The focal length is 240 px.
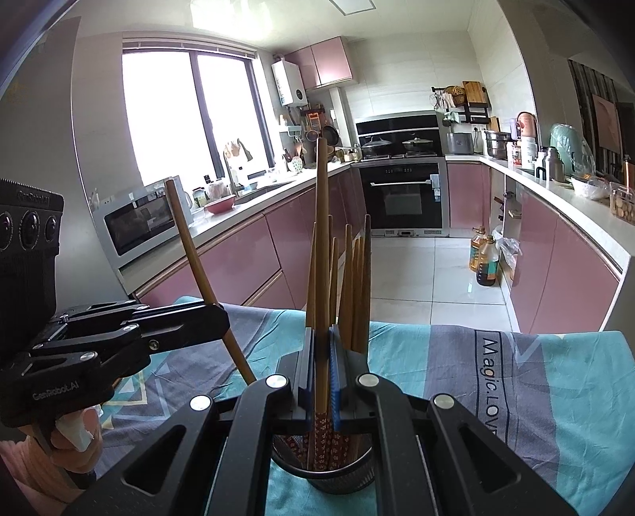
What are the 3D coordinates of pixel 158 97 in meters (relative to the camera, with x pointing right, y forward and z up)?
(-1.086, 1.039, 1.196)

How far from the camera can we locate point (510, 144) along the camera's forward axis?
1121 millimetres

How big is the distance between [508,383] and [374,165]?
2.230 metres

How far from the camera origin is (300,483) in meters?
0.172

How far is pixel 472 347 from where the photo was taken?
25.5 cm

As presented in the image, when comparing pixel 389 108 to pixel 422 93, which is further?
pixel 389 108

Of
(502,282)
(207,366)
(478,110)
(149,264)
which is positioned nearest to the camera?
(207,366)

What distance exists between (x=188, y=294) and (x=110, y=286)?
0.327 meters

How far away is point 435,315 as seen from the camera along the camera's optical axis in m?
1.331

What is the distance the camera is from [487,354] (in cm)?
23.9

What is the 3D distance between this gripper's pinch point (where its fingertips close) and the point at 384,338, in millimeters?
208

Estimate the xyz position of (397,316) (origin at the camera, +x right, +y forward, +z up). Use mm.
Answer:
(469, 1414, -248)

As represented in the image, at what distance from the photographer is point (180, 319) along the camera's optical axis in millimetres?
94

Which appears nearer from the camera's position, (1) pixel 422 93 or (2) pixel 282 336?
(2) pixel 282 336

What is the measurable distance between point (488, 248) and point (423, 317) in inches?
26.16

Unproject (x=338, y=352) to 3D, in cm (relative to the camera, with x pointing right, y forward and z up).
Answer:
(0.8, 9.8, -3.2)

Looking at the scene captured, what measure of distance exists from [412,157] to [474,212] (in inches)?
30.60

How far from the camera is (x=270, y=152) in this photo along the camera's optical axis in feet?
7.163

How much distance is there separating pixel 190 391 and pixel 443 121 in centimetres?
283.9

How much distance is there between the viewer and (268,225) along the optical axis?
3.868 feet

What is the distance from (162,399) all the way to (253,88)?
2590 millimetres

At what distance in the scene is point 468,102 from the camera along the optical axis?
5.504ft

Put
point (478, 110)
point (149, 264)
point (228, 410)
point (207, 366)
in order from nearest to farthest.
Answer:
point (228, 410)
point (207, 366)
point (149, 264)
point (478, 110)

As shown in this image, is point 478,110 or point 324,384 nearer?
point 324,384

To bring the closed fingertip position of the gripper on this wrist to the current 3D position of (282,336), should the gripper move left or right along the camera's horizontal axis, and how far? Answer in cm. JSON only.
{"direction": "left", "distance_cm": 5.8}

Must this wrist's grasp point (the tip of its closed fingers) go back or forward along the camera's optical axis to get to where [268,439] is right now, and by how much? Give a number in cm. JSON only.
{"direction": "back", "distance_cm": 7.2}

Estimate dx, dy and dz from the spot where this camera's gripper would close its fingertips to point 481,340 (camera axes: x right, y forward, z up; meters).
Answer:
(0.208, 0.127, -0.048)
